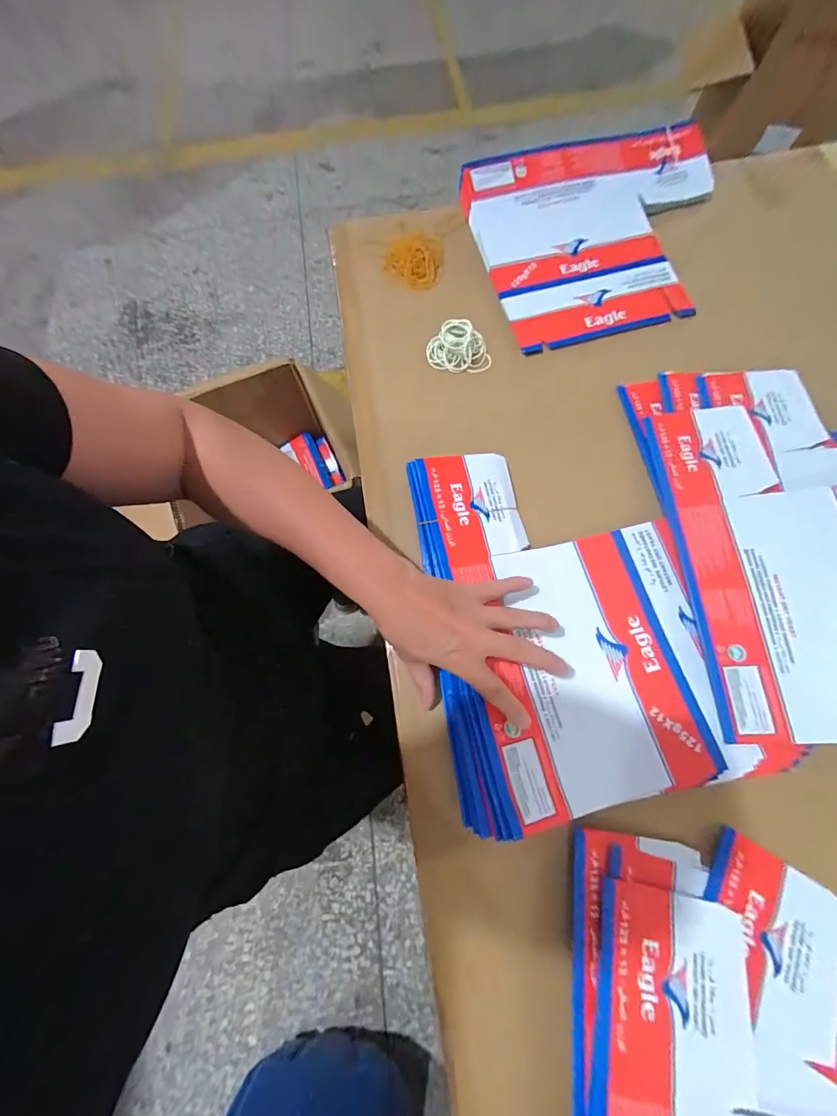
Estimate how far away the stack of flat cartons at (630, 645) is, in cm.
38.4
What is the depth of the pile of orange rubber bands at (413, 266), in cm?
54.4
